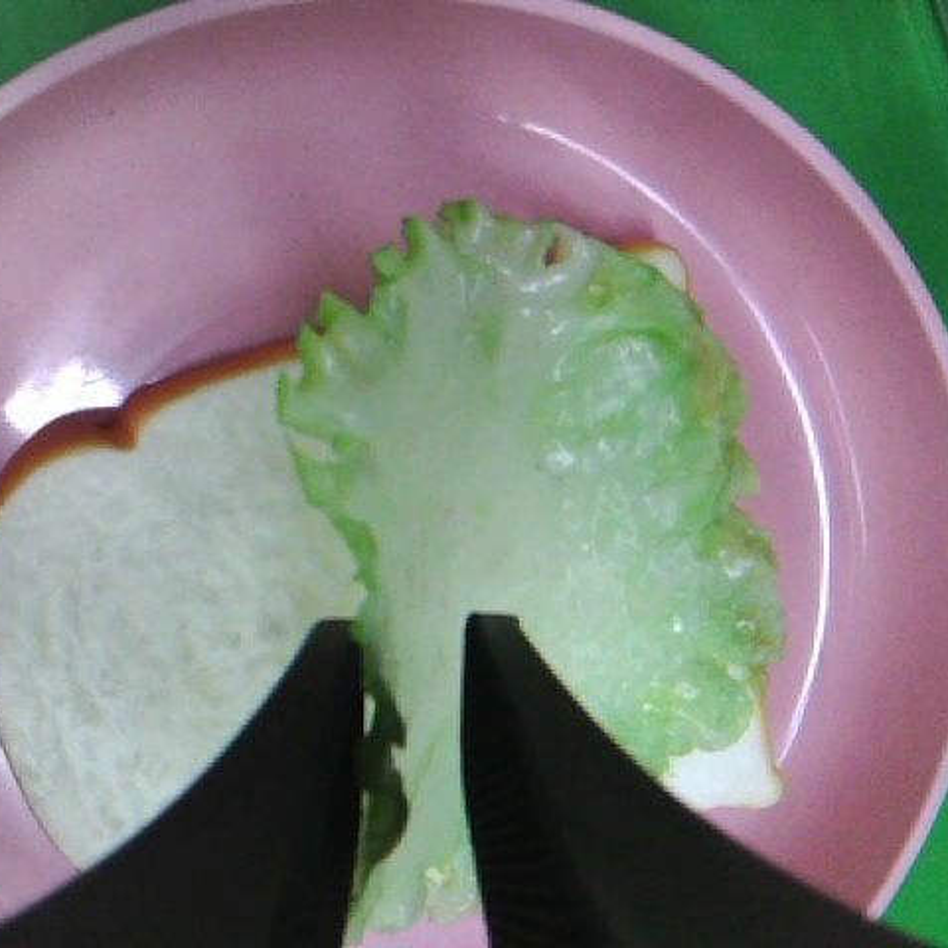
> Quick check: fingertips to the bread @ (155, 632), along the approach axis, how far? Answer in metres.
0.036 metres from the fingertips.
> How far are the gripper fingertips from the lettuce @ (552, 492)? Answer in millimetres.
Looks like 40 millimetres.
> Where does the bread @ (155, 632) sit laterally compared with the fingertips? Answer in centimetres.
Looks like 4.1 centimetres to the left.
